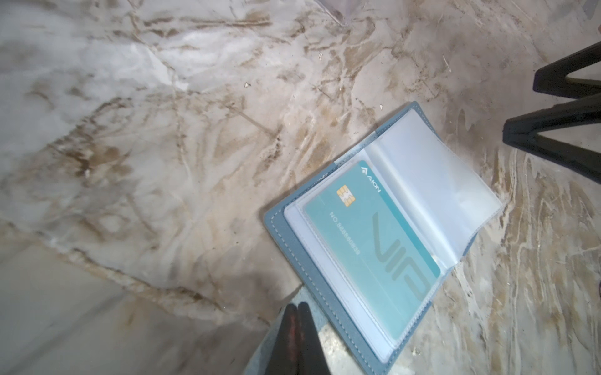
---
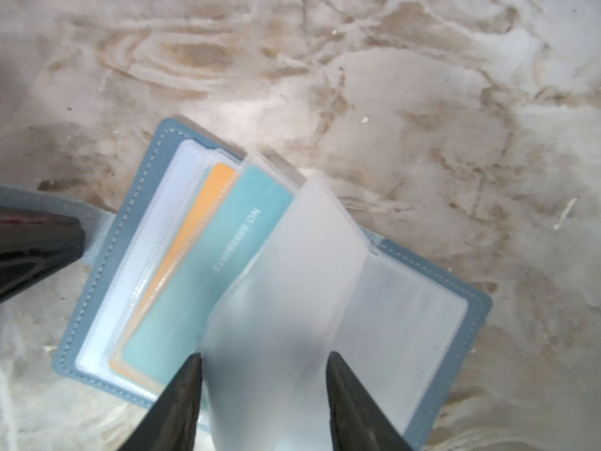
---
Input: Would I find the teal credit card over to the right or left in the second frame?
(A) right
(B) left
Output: B
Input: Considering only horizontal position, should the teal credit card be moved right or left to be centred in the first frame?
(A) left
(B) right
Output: A
